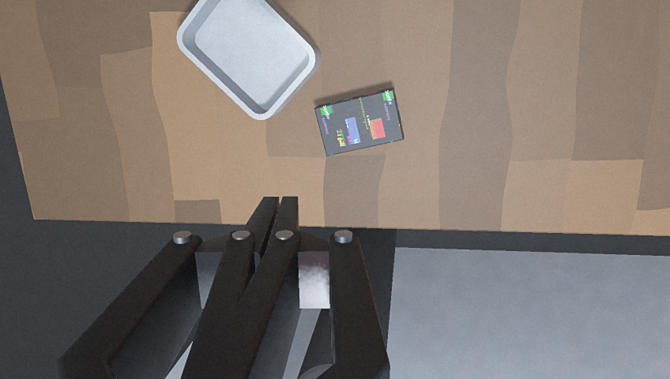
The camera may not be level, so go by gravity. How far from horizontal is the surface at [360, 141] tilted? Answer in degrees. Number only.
0

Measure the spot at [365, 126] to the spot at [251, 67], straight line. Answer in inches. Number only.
4

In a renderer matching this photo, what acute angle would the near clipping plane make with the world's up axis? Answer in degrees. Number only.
71

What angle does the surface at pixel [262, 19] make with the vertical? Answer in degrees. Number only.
90

